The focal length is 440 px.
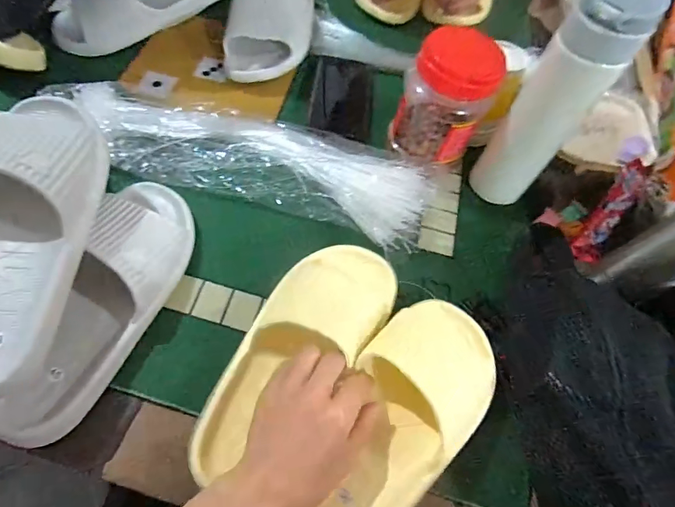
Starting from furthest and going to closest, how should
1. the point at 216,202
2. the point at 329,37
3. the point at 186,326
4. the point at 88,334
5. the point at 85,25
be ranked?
the point at 329,37, the point at 85,25, the point at 216,202, the point at 186,326, the point at 88,334

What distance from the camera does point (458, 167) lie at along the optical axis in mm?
560

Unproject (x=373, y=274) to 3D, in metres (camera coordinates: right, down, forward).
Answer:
(0.033, 0.022, 0.431)

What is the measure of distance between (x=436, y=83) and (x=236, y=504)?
1.342ft

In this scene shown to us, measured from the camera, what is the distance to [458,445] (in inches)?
13.72

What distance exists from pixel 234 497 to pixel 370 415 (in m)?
0.119

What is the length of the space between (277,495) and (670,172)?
43.7cm

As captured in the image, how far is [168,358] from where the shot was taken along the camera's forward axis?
0.379 metres

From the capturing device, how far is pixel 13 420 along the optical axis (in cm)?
30.9

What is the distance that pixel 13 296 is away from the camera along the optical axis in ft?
0.998

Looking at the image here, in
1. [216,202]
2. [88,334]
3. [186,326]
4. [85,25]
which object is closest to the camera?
[88,334]

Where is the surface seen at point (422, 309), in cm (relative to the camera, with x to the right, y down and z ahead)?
(7.6, 5.3, 41.5)

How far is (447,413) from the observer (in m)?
0.359

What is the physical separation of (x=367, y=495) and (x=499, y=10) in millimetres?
851

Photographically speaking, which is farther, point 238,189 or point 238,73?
point 238,73

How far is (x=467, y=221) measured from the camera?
1.759 feet

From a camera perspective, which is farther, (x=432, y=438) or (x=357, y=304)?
(x=357, y=304)

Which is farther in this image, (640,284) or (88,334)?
(640,284)

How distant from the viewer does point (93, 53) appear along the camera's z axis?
56.1cm

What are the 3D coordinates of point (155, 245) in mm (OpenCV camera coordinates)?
(-172, -8, 394)

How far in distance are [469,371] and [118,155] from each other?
421 millimetres

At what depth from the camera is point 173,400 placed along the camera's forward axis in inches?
14.45

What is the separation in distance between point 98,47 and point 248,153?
26.9cm
